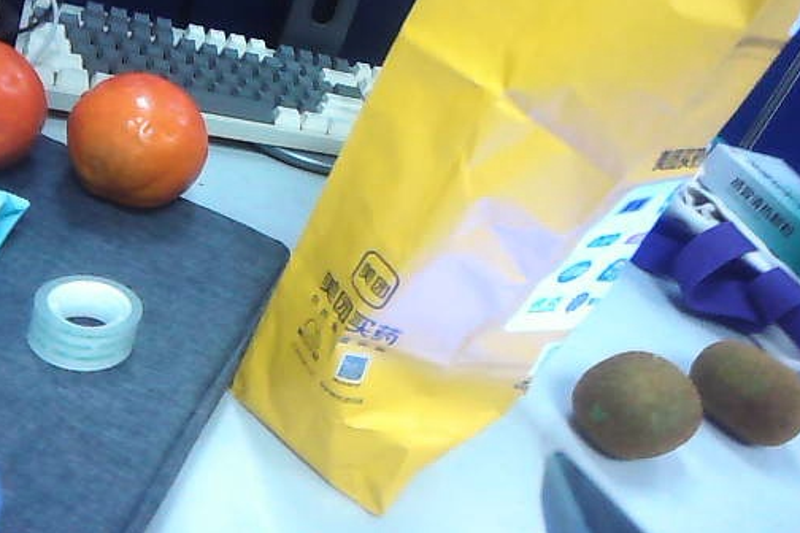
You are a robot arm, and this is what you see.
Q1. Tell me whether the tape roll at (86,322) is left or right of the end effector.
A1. That's left.

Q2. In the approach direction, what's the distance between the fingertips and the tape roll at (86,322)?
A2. The tape roll at (86,322) is 19 centimetres ahead.

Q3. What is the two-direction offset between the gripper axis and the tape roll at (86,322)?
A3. The gripper should go 11 centimetres left and 14 centimetres down.

